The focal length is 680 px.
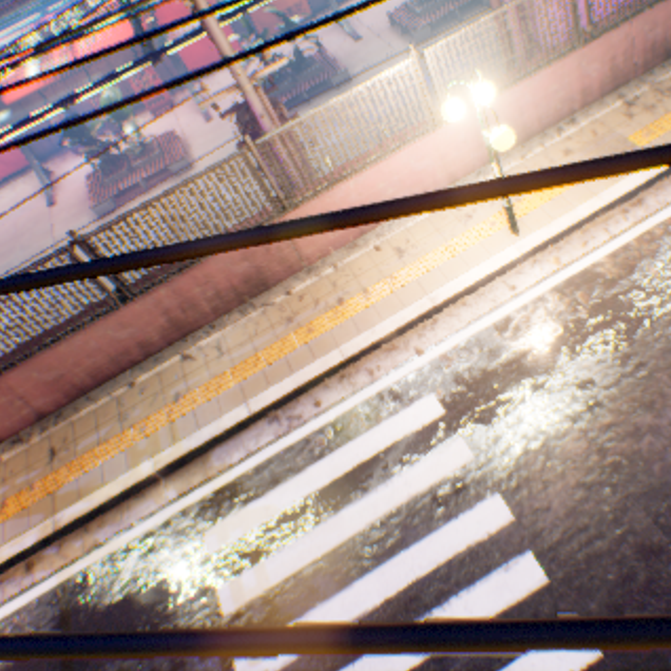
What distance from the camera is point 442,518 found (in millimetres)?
7280

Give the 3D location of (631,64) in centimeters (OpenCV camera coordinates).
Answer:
(465, -426, 980)

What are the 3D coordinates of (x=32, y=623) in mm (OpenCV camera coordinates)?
(-3450, 3291, 8611)

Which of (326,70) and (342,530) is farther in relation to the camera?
(326,70)

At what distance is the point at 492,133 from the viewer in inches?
294

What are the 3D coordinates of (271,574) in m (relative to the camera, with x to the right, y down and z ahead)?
(-0.64, 2.56, 7.71)

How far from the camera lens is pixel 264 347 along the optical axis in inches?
379

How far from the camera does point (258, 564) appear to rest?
309 inches

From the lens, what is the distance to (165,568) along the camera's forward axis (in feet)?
27.3

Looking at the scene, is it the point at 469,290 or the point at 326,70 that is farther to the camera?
the point at 326,70

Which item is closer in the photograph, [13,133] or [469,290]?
[469,290]

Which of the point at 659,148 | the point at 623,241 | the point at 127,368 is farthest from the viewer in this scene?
the point at 127,368

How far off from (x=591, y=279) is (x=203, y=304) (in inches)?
215

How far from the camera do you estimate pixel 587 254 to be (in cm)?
862

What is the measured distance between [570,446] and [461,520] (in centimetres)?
141

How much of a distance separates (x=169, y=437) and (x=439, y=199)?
8512mm

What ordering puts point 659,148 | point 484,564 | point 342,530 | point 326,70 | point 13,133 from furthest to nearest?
point 326,70, point 13,133, point 342,530, point 484,564, point 659,148

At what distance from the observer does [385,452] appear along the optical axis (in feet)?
26.4

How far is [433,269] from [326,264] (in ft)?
5.75

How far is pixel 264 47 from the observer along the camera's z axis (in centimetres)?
348

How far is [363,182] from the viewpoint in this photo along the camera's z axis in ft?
31.5

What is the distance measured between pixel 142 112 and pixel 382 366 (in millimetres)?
26129

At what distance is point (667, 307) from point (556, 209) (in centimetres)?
215
